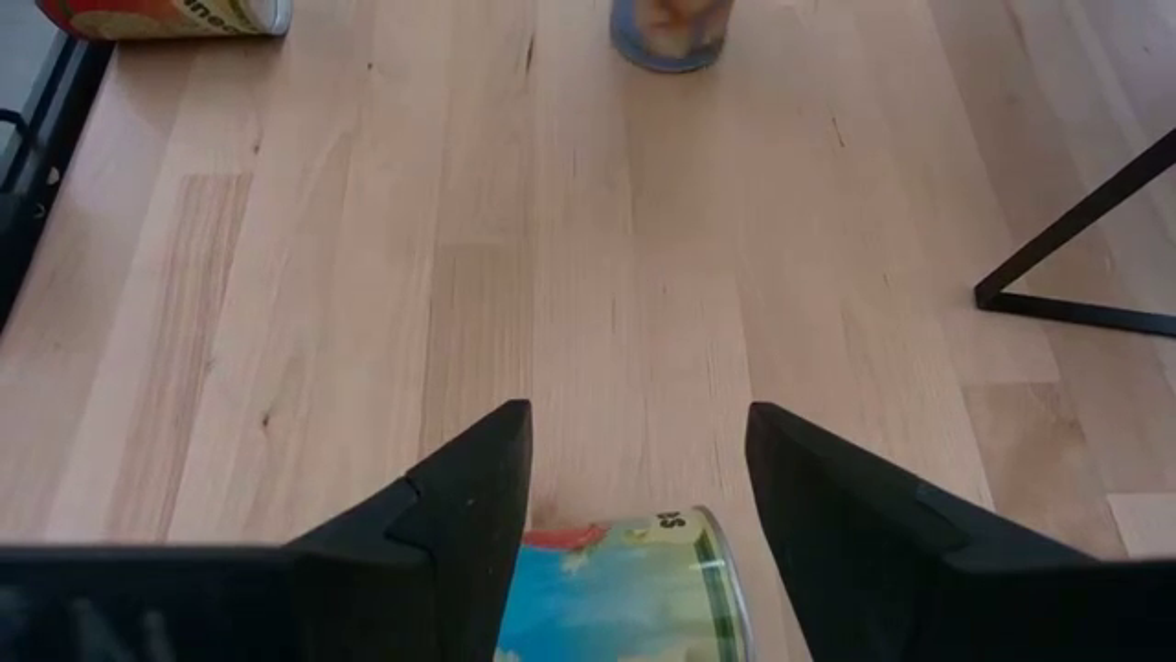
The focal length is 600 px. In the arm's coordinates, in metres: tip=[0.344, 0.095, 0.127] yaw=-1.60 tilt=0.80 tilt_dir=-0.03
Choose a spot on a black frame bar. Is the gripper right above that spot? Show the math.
Black frame bar: at (1018, 304)
Spot straight below the gripper: (619, 511)
Gap right in the picture ≈ 0.189 m
Gap up in the picture ≈ 0.100 m
Picture right, in the arm's axes = (cos(yaw), sin(yaw)) = (cos(-1.60), sin(-1.60)) = (-0.029, -1.000)
Picture up, in the arm's axes = (-sin(yaw), cos(yaw)) = (1.000, -0.029)
Move = gap right × picture right + gap up × picture up = 0.189 × (-0.029, -1.000) + 0.100 × (1.000, -0.029) = (0.095, -0.192) m
Target = tip + move = (0.344, 0.095) + (0.095, -0.192) = (0.439, -0.097) m
Length of the move = √(0.095² + (-0.192)²) = 0.214 m
Lined up (within 0.02 m)? 0.214 ≥ 0.02, so no
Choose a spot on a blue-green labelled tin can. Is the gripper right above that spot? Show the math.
Blue-green labelled tin can: at (667, 30)
Spot straight below the gripper: (619, 511)
Gap right in the picture ≈ 0.031 m
Gap up in the picture ≈ 0.248 m
Picture right, in the arm's axes = (cos(yaw), sin(yaw)) = (cos(-1.60), sin(-1.60)) = (-0.029, -1.000)
Picture up, in the arm's axes = (-sin(yaw), cos(yaw)) = (1.000, -0.029)
Move = gap right × picture right + gap up × picture up = 0.031 × (-0.029, -1.000) + 0.248 × (1.000, -0.029) = (0.247, -0.038) m
Target = tip + move = (0.344, 0.095) + (0.247, -0.038) = (0.591, 0.057) m
Length of the move = √(0.247² + (-0.038)²) = 0.250 m
Lined up (within 0.02 m)? 0.250 ≥ 0.02, so no
